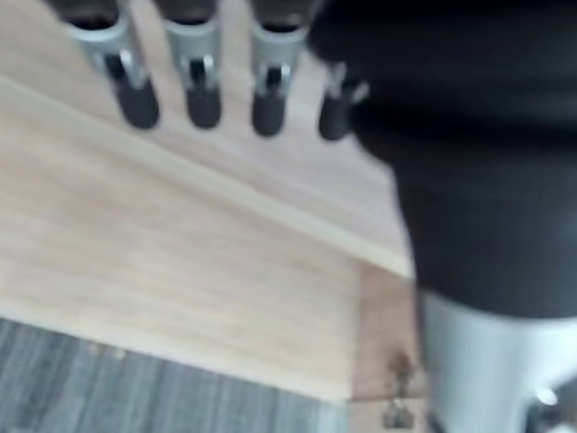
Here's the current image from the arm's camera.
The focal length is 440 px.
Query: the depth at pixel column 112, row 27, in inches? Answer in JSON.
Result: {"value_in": 4.0}
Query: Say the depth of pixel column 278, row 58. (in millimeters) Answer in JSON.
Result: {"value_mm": 129}
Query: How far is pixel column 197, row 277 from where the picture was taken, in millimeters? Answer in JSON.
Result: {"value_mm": 635}
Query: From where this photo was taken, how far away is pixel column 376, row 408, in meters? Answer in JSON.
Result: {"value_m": 0.695}
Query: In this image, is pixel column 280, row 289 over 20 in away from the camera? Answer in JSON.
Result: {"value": true}
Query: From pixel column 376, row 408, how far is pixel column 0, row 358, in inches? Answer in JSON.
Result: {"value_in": 20.8}
